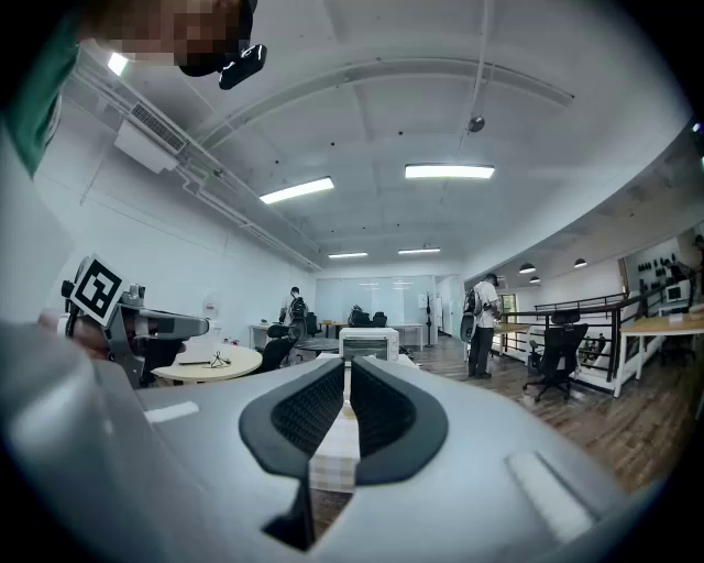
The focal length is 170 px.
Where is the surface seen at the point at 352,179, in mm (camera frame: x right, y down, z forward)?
(111, -2056, 3243)

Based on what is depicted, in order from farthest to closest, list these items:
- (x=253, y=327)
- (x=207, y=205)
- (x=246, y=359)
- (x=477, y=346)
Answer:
(x=253, y=327)
(x=207, y=205)
(x=477, y=346)
(x=246, y=359)

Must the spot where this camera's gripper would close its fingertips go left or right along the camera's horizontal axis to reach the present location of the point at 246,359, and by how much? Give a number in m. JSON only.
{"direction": "left", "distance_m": 0.817}

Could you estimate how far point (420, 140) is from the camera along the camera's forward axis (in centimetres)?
214.4

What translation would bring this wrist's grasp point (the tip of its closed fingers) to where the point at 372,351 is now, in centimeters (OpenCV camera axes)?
(18.7, 48.9, 102.3)

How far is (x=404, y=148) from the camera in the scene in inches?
93.70

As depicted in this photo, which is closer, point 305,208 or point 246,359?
point 246,359

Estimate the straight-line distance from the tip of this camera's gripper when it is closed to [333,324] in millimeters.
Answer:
5528

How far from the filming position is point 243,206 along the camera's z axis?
10.371 ft

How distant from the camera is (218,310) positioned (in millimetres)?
2725

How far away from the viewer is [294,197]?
3753 mm

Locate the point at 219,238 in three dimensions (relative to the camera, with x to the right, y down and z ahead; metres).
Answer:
(-2.640, -0.790, 2.892)

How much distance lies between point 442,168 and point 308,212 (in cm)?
362.9

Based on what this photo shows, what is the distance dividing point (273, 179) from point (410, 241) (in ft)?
15.73

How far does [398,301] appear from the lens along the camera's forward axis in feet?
18.23

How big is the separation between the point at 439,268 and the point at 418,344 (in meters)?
2.74

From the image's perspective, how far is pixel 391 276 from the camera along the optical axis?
5816 millimetres

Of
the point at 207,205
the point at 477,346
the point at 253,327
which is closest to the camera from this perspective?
the point at 477,346

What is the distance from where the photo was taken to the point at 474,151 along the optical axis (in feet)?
6.90

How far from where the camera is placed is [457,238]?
211.45 inches

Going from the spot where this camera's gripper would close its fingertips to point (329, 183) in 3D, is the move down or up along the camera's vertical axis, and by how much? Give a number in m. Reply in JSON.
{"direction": "up", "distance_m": 1.349}

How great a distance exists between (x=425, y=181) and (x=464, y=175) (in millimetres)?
1643

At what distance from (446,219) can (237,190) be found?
552.3 centimetres

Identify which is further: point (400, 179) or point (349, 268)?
point (349, 268)

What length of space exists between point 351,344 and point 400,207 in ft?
13.55

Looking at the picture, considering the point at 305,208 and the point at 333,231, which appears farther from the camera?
the point at 333,231

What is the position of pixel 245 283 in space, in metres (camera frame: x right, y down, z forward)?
(-2.359, 0.161, 3.515)
